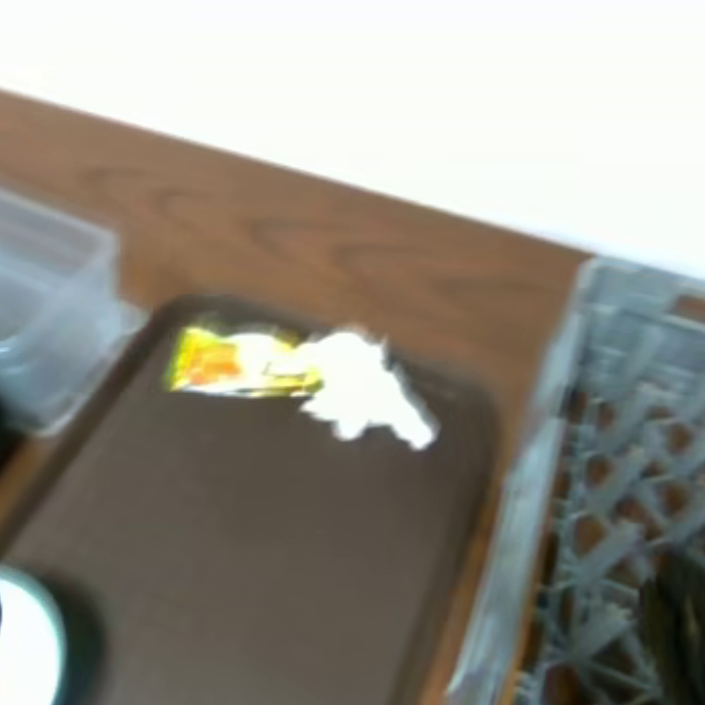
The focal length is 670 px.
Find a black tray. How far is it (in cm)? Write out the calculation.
Pixel: (256, 538)
Edges: (58, 483), (447, 608)
Apparent size = sqrt((447 - 58)^2 + (608 - 483)^2) = 409 px
Real size ≈ 29.0 cm
Distance = focal length * real size / apparent size = 670 * 29.0 / 409 = 47.5 cm
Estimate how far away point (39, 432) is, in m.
0.513
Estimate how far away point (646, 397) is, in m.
0.514
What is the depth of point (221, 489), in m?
0.488
